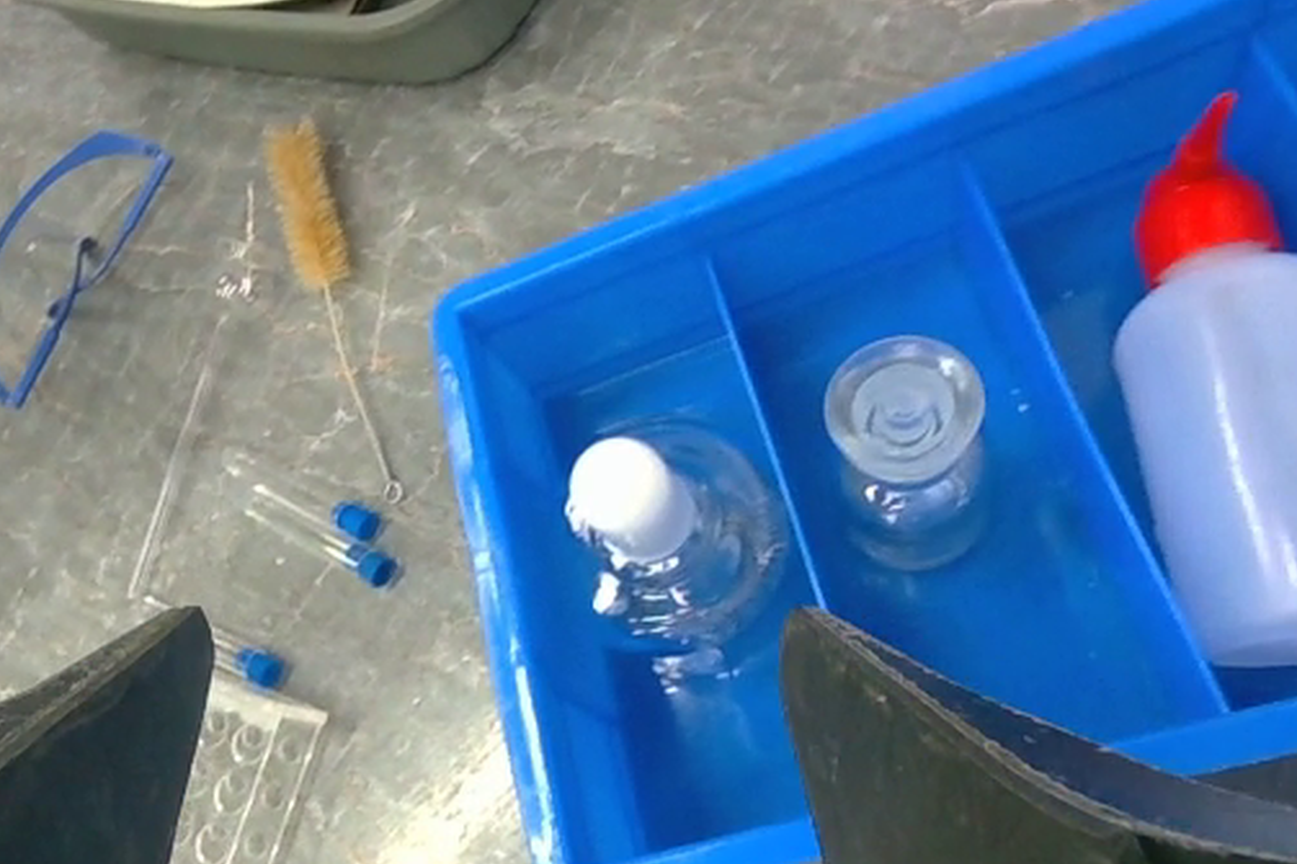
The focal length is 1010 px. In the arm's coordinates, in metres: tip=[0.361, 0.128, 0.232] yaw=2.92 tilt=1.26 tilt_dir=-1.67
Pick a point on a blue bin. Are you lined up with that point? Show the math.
Blue bin: at (965, 217)
Spot straight below the gripper: (727, 780)
Gap right in the image ≈ 0.099 m
Gap up in the image ≈ 0.169 m
Image right, in the arm's axes = (cos(yaw), sin(yaw)) = (cos(2.92), sin(2.92)) = (-0.976, 0.220)
Image up, in the arm's axes = (-sin(yaw), cos(yaw)) = (-0.220, -0.976)
Move = gap right · image right + gap up · image up = 0.099 · (-0.976, 0.220) + 0.169 · (-0.220, -0.976) = (-0.134, -0.143) m
Goal = tip + move = (0.361, 0.128) + (-0.134, -0.143) = (0.227, -0.015) m
Distance to move = √((-0.134)² + (-0.143)²) = 0.196 m
Lined up (within 0.02 m)? 0.196 ≥ 0.02, so no
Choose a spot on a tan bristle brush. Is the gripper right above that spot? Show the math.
Tan bristle brush: at (318, 248)
Spot straight below the gripper: (727, 780)
Gap right in the image ≈ -0.163 m
Gap up in the image ≈ 0.241 m
Image right, in the arm's axes = (cos(yaw), sin(yaw)) = (cos(2.92), sin(2.92)) = (-0.976, 0.220)
Image up, in the arm's axes = (-sin(yaw), cos(yaw)) = (-0.220, -0.976)
Move = gap right · image right + gap up · image up = -0.163 · (-0.976, 0.220) + 0.241 · (-0.220, -0.976) = (0.106, -0.271) m
Goal = tip + move = (0.361, 0.128) + (0.106, -0.271) = (0.467, -0.143) m
Distance to move = √(0.106² + (-0.271)²) = 0.291 m
Lined up (within 0.02 m)? 0.291 ≥ 0.02, so no
